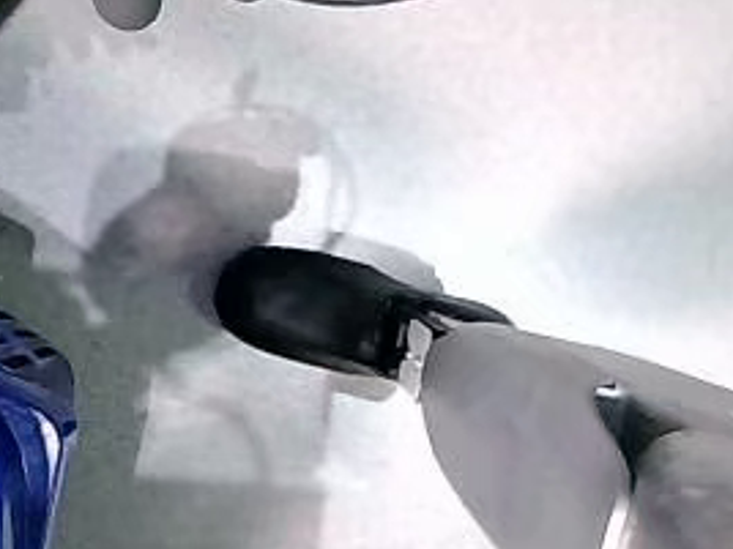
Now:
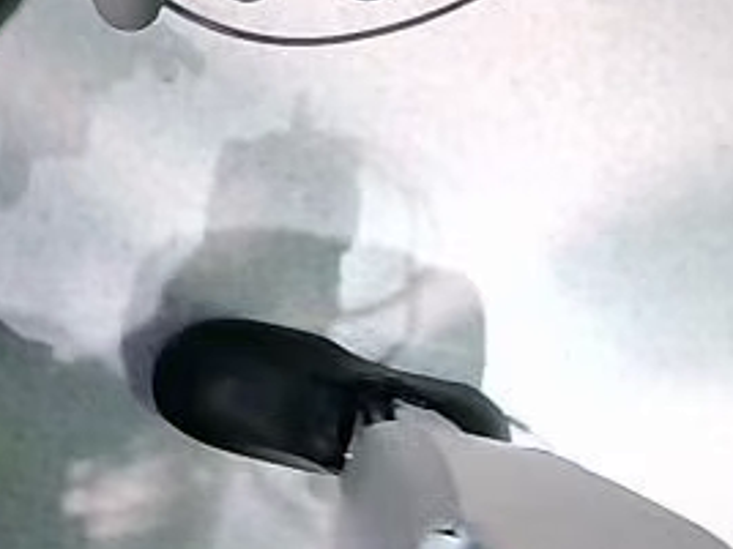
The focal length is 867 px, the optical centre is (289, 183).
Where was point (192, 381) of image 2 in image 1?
[248, 297]
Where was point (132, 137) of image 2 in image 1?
[194, 85]
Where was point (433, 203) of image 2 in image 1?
[458, 147]
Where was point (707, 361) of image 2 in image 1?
[689, 287]
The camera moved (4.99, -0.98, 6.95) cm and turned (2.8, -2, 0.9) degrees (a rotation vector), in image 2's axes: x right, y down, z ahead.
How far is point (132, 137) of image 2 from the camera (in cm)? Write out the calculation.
Match in image 1: (194, 85)
Lens distortion: small
With the camera's turn undone = (194, 85) rotated by (-2.8, 2, -0.9) degrees = (224, 129)
Disparity in x = 224 - 132 = 92 px
Pixels from centre = 224 - 289 = -65 px
Depth = (focal length * move right - pixels from centre * move ahead) / disparity = (867 * 4.99 - (-65) * 6.95) / 92 = (4326.33 - (-451.75)) / 92 = 4778.08 / 92 = 51.9 cm
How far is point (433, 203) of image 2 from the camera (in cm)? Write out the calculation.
Match in image 1: (458, 147)
Lens distortion: small
With the camera's turn undone = (458, 147) rotated by (-2.8, 2, -0.9) degrees = (489, 186)
Disparity in x = 489 - 433 = 56 px
Pixels from centre = 489 - 289 = 200 px
Depth = (focal length * move right - pixels from centre * move ahead) / disparity = (867 * 4.99 - 200 * 6.95) / 56 = (4326.33 - 1390) / 56 = 2936.33 / 56 = 52.4 cm
